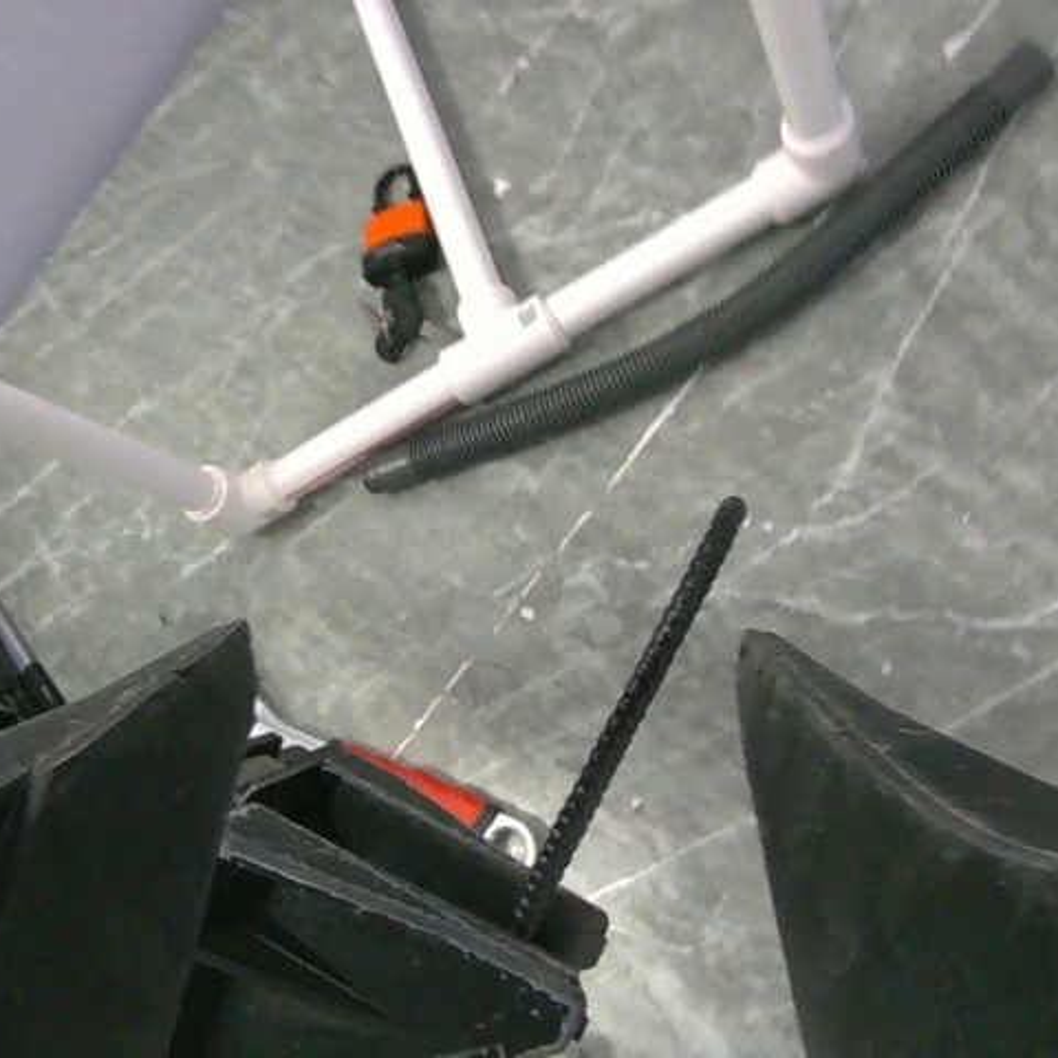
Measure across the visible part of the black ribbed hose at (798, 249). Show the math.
Physical span ≈ 34.3 cm
Edge pixels: (458, 470), (1039, 94)
Span in pixels = sqrt((1039 - 458)^2 + (470 - 94)^2) = 692 px
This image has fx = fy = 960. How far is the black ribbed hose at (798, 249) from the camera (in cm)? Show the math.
Depth = focal length * physical span / span in pixels = 960 * 34.3 / 692 = 47.6 cm
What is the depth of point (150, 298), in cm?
68.5
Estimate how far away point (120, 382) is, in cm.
67.9
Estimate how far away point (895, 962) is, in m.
0.082
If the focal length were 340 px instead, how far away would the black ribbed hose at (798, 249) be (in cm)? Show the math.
Depth = focal length * physical span / span in pixels = 340 * 34.3 / 692 = 16.9 cm
